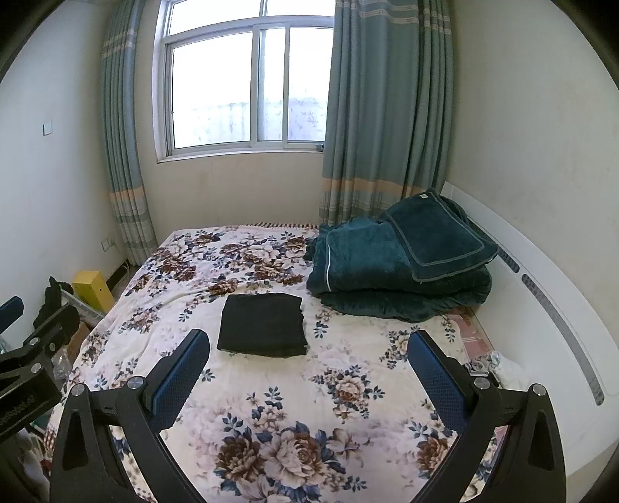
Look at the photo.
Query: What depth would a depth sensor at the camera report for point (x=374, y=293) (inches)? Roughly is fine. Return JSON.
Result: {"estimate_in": 34}
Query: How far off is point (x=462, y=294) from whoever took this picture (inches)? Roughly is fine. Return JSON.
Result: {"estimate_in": 29}
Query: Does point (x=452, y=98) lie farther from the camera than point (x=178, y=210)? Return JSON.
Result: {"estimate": false}
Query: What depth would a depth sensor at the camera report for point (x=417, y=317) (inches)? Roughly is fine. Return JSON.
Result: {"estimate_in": 32}
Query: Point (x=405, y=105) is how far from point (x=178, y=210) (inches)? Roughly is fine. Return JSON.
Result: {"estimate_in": 69}
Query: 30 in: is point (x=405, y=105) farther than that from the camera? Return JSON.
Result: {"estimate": true}
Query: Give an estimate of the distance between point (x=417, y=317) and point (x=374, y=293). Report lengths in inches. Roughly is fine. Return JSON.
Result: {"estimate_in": 8}
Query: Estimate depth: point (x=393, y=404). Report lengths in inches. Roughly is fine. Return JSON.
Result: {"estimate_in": 23}
